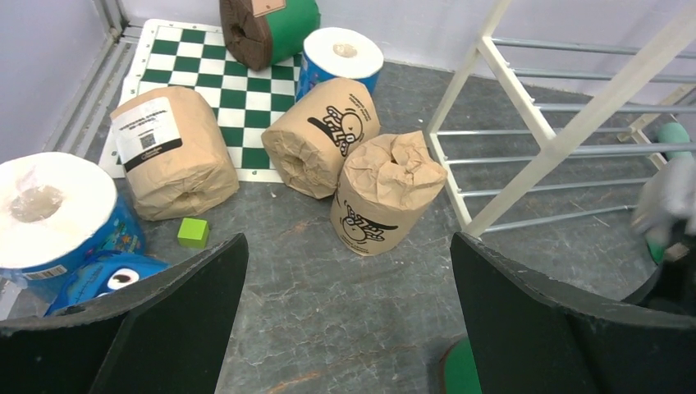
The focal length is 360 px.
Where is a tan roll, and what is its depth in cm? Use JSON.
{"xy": [310, 139], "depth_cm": 38.7}
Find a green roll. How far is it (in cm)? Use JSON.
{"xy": [264, 38], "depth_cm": 51.1}
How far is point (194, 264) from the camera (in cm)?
10.5
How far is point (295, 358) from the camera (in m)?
0.360
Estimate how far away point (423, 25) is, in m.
0.650
